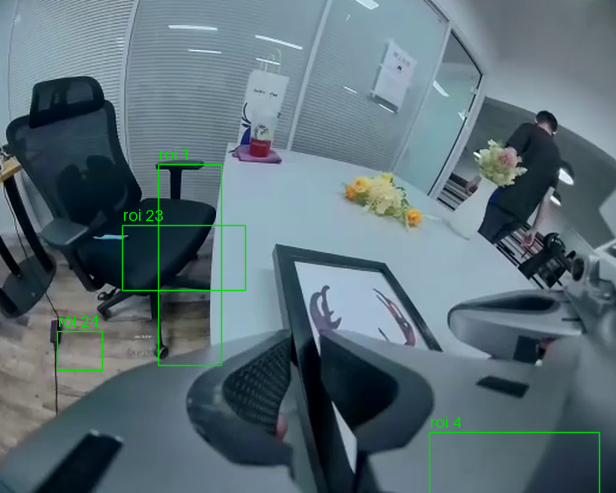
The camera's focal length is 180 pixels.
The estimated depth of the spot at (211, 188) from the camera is 1142 mm.
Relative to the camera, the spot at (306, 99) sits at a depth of 964 mm.
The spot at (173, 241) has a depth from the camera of 549 mm.
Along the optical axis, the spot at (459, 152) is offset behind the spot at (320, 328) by 1551 mm.
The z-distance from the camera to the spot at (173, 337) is 692 mm.
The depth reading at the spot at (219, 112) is 851 mm.
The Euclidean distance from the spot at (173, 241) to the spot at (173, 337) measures 503 mm.
